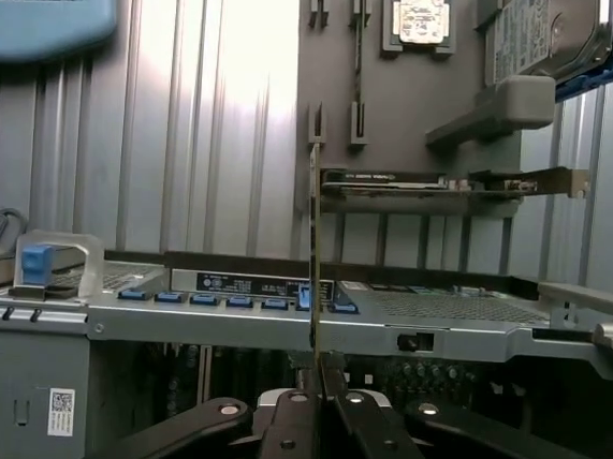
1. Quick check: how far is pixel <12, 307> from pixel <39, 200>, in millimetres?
About 191mm
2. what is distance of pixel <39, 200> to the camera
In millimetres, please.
About 370mm
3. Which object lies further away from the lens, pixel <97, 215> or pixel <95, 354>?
Pixel <97, 215>
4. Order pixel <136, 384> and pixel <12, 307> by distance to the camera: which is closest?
Pixel <12, 307>
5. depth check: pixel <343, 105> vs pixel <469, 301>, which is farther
Pixel <343, 105>
